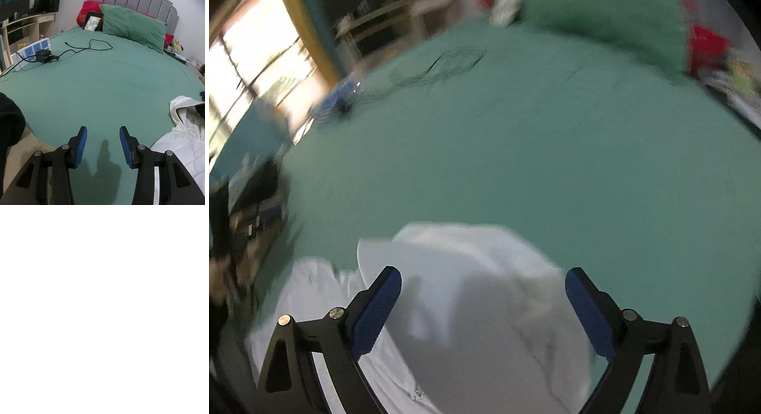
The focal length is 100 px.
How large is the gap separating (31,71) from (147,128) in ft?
1.22

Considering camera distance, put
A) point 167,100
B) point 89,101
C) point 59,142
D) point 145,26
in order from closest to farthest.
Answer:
point 59,142, point 89,101, point 167,100, point 145,26

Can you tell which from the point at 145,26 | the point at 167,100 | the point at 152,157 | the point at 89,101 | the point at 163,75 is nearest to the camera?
the point at 152,157

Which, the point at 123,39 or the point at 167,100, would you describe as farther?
the point at 123,39

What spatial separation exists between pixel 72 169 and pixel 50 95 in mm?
165

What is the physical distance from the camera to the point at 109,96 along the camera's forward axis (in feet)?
0.76

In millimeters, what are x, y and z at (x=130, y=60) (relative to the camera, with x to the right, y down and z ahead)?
(128, -188, 398)

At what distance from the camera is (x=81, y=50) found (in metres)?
0.39

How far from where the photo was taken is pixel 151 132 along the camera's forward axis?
0.612ft

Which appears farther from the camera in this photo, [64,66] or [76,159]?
[64,66]

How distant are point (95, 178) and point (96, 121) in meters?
0.10

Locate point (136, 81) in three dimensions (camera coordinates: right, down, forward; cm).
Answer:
(10.8, -6.7, 29.5)

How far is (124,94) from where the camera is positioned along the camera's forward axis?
0.25 m

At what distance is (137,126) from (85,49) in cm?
39.4

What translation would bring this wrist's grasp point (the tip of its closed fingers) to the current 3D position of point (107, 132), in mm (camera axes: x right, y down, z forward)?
(9, 20, 42)

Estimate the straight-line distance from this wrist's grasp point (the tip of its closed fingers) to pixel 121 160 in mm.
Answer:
71

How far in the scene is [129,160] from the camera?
0.07 meters

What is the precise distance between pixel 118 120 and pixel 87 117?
0.06m

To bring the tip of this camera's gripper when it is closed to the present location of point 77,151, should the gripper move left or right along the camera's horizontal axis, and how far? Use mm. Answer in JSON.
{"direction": "left", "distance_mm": 22}

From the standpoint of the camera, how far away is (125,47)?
0.53 meters

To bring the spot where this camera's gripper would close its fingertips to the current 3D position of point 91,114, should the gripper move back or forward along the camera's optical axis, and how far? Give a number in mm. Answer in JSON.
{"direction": "forward", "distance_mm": 62}

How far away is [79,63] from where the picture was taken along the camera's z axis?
308 mm

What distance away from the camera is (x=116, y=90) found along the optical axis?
0.25m

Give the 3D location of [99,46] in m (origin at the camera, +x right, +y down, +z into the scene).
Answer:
(-0.015, -0.305, 0.463)

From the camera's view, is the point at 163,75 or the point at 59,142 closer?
the point at 59,142

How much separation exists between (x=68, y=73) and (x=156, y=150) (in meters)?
0.29

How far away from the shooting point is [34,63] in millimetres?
279
